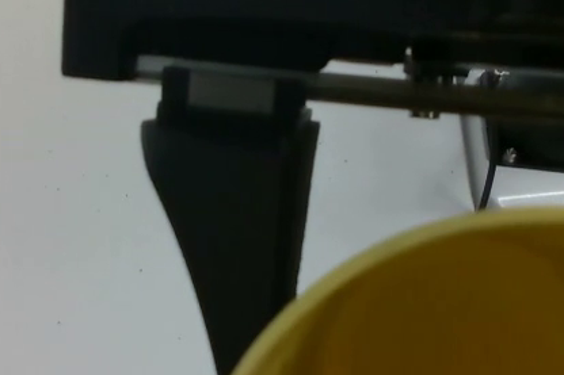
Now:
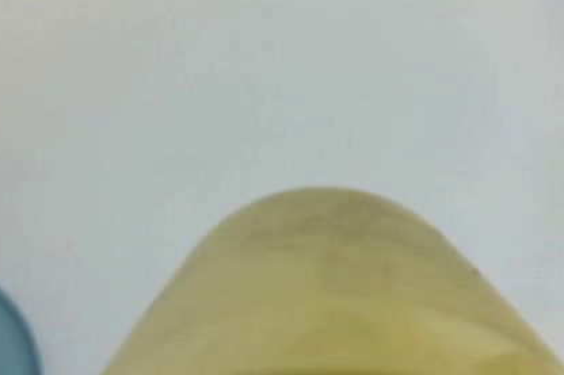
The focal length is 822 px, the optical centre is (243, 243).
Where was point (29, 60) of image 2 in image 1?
out of view
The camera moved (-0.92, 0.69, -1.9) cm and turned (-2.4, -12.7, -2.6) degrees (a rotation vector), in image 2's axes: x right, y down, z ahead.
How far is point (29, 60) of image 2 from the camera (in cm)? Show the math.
Match in image 1: out of view, so can't triangulate
Estimated depth ≈ 58.5 cm
